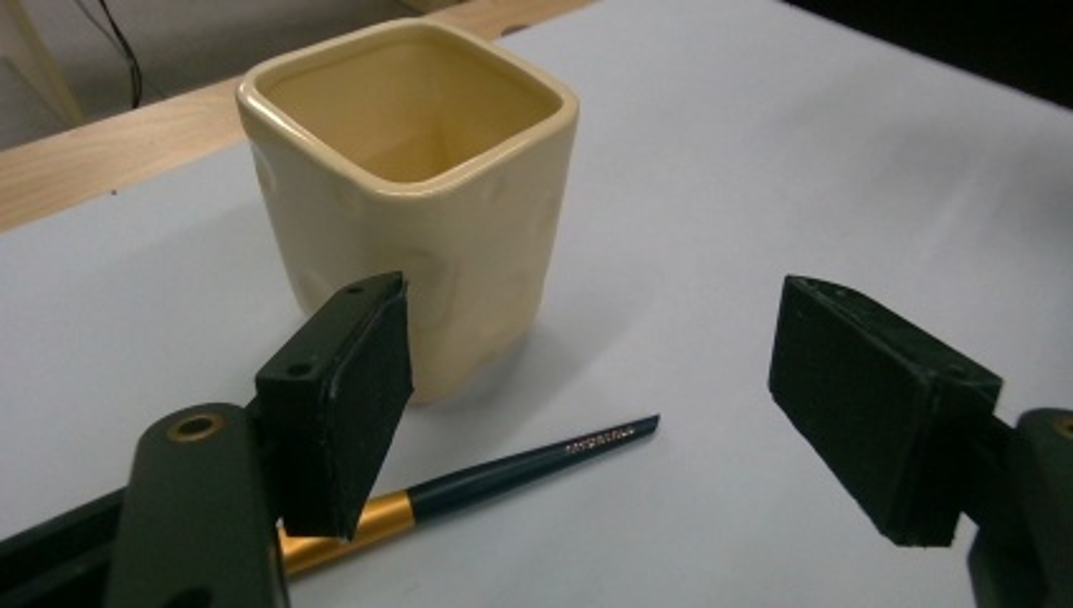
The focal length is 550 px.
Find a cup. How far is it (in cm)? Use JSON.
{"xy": [408, 125], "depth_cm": 21.9}
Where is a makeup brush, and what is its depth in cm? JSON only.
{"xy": [408, 507], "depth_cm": 18.8}
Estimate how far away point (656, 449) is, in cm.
22.4
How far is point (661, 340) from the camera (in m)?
0.261
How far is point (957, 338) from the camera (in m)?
0.286
